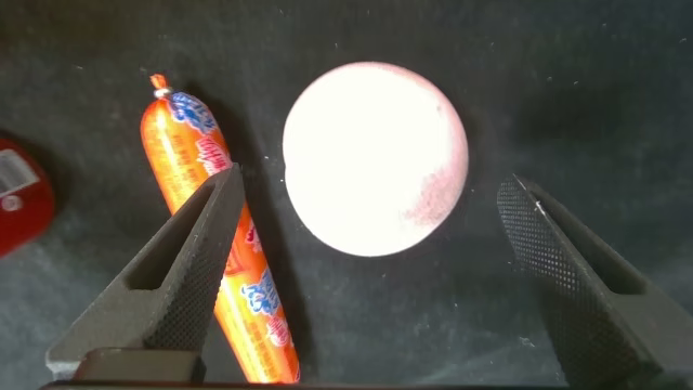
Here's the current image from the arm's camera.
Query: Assess if the point at (379,215) is at a larger distance from the camera than the point at (497,174).
Result: No.
Query: What's the z-distance of the point at (156,271) from the camera?
Result: ~8.5 centimetres.
Query: Along the viewing direction, how far away is the point at (470,55)?
Result: ~13.0 centimetres.
Query: What distance separates the point at (270,113) from the camera?
Result: ~14.2 centimetres.
Query: Kindly provide the distance between the point at (379,215) and the point at (156,271).
Result: ~6.9 centimetres.
Query: When you look at this photo, can you tell me which of the two, the point at (676,330) or the point at (260,373), is positioned farther away from the camera that took it?
Result: The point at (260,373).
